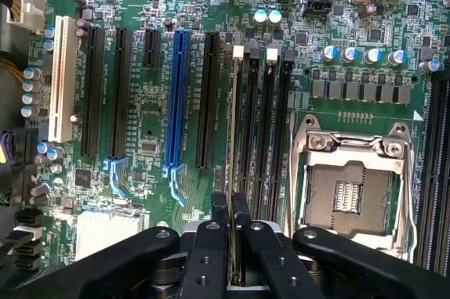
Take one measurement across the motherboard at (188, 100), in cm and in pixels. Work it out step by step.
Real size ~ 27.0 cm
Endpoints: (25, 103), (430, 98)
Apparent size = sqrt((430 - 25)**2 + (103 - 98)**2) = 405 px
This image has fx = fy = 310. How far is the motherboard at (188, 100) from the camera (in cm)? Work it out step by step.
Depth = focal length * real size / apparent size = 310 * 27.0 / 405 = 20.7 cm
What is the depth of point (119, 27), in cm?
20.7
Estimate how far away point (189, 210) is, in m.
0.213
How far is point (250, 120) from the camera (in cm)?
20.2
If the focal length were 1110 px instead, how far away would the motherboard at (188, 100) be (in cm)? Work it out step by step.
Depth = focal length * real size / apparent size = 1110 * 27.0 / 405 = 74.0 cm
